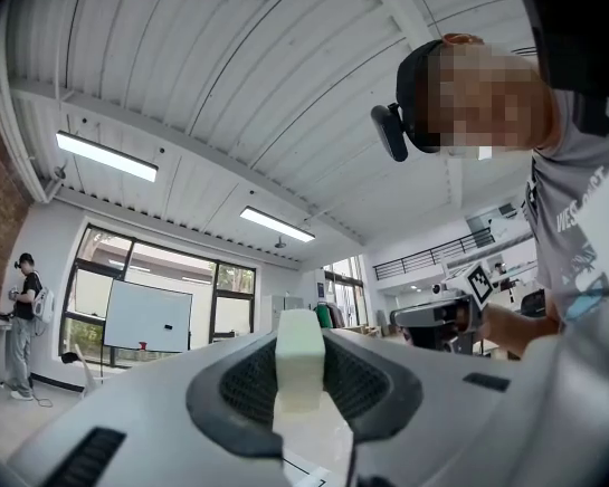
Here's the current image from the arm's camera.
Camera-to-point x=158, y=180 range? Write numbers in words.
one hundred sixty-eight centimetres

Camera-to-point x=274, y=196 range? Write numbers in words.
one hundred ninety-six centimetres

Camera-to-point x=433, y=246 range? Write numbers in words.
six hundred ninety-one centimetres

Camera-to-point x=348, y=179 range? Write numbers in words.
two hundred seven centimetres

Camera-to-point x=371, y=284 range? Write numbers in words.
eight hundred twenty-two centimetres

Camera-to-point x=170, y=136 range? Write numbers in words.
one hundred thirteen centimetres

